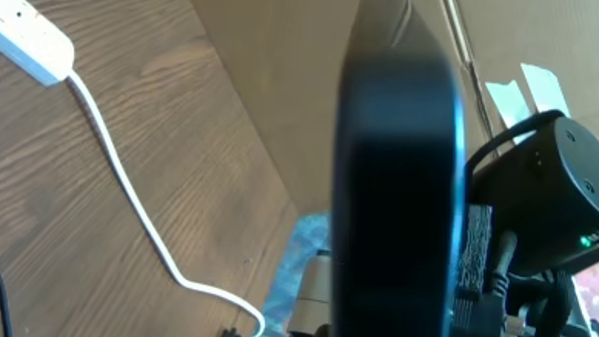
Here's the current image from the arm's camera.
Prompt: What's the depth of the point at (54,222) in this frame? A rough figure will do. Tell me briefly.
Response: Maybe 55 cm.

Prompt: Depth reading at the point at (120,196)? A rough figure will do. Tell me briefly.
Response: Estimated at 64 cm.

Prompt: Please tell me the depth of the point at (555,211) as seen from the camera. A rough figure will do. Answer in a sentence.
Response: The depth is 19 cm.

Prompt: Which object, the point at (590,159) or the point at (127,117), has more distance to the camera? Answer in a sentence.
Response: That would be the point at (127,117).

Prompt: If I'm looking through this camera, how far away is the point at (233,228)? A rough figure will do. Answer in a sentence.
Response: It's roughly 85 cm from the lens.

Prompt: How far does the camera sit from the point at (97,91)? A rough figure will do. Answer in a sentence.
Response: Its depth is about 66 cm.

